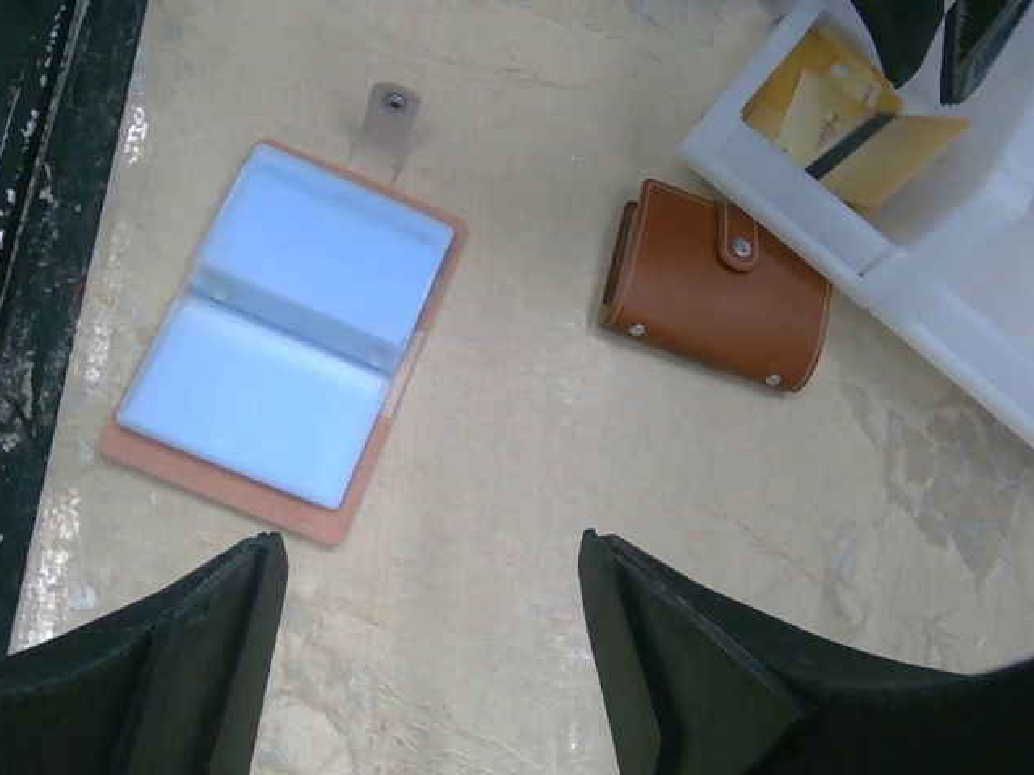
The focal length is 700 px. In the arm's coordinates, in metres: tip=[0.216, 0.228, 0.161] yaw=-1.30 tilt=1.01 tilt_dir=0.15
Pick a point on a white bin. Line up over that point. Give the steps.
White bin: pixel (1002, 186)
Going straight down, the gripper lands at: (364, 578)
Offset right in the image ≈ 0.262 m
Offset up in the image ≈ 0.160 m
Image right, in the arm's axes = (cos(yaw), sin(yaw)) = (cos(-1.30), sin(-1.30)) = (0.267, -0.964)
Image up, in the arm's axes = (-sin(yaw), cos(yaw)) = (0.964, 0.267)
Move = offset right × image right + offset up × image up = 0.262 × (0.267, -0.964) + 0.160 × (0.964, 0.267) = (0.224, -0.210) m
New position = tip + move = (0.216, 0.228) + (0.224, -0.210) = (0.440, 0.018) m
Distance to move = √(0.224² + (-0.210)²) = 0.307 m
Lined up to begin with (within 0.02 m)? 0.307 ≥ 0.02, so no
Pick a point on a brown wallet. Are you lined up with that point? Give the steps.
Brown wallet: pixel (718, 297)
Going straight down, the gripper lands at: (364, 578)
Offset right in the image ≈ 0.161 m
Offset up in the image ≈ 0.127 m
Image right, in the arm's axes = (cos(yaw), sin(yaw)) = (cos(-1.30), sin(-1.30)) = (0.267, -0.964)
Image up, in the arm's axes = (-sin(yaw), cos(yaw)) = (0.964, 0.267)
Move = offset right × image right + offset up × image up = 0.161 × (0.267, -0.964) + 0.127 × (0.964, 0.267) = (0.165, -0.121) m
New position = tip + move = (0.216, 0.228) + (0.165, -0.121) = (0.381, 0.107) m
Distance to move = √(0.165² + (-0.121)²) = 0.205 m
Lined up (within 0.02 m)? 0.205 ≥ 0.02, so no
